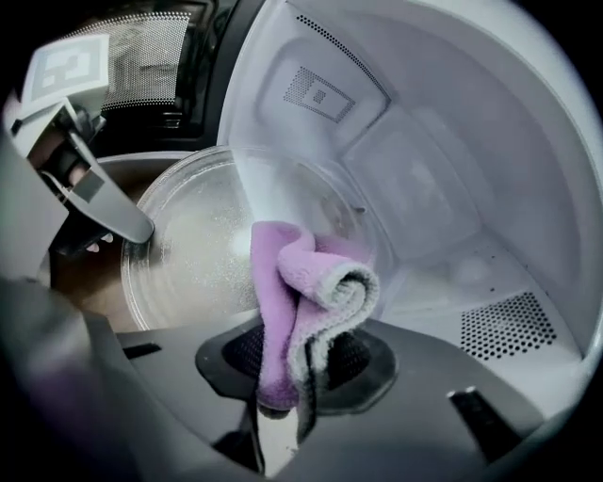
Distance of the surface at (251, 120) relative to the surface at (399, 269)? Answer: Around 33.7 cm.
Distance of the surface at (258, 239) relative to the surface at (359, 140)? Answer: Around 31.1 cm.
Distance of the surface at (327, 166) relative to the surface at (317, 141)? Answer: Around 5.4 cm.
